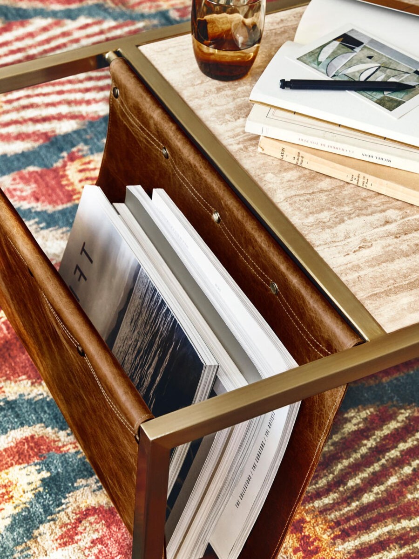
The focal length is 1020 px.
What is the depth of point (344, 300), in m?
0.802
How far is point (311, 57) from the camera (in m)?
0.937
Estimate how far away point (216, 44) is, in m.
0.938
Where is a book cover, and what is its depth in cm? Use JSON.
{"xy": [137, 312], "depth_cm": 92.3}
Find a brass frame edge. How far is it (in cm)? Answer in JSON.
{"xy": [256, 196], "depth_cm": 86.8}
